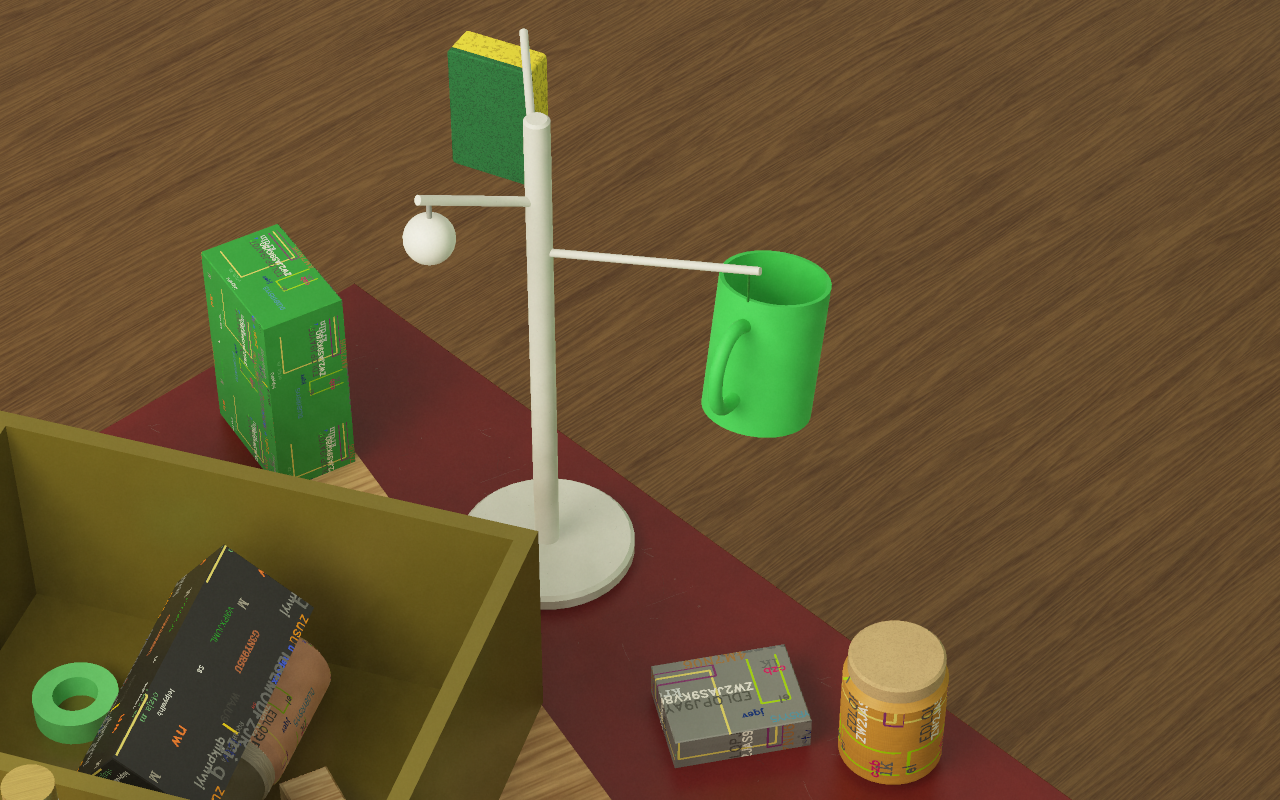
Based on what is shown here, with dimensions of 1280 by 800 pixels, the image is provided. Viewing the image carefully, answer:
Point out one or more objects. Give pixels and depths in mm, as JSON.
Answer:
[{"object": "sponge", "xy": [492, 103], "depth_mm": 2240}, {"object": "jar", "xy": [893, 702], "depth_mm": 2079}]

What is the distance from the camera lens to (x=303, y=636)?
220.5cm

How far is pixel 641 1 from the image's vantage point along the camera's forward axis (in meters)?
4.198

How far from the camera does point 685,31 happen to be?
414.7cm

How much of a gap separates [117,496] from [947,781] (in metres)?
0.611

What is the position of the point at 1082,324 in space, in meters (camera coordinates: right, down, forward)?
(0.529, -0.090, 3.704)

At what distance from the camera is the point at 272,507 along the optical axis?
6.971 feet

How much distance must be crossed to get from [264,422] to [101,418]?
1303mm

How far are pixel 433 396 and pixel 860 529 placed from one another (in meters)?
1.101

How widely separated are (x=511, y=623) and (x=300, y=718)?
0.572 ft

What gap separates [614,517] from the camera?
2313 mm

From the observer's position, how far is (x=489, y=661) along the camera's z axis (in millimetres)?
2024

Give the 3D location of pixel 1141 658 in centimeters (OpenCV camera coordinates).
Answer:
(53.5, 27.6, 330.2)

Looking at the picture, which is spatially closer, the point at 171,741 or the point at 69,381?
the point at 171,741

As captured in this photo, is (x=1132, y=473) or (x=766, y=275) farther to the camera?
(x=1132, y=473)

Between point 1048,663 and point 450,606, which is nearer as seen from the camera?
point 450,606

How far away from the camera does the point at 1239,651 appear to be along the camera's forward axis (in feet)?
10.858

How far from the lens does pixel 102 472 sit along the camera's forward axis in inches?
84.86
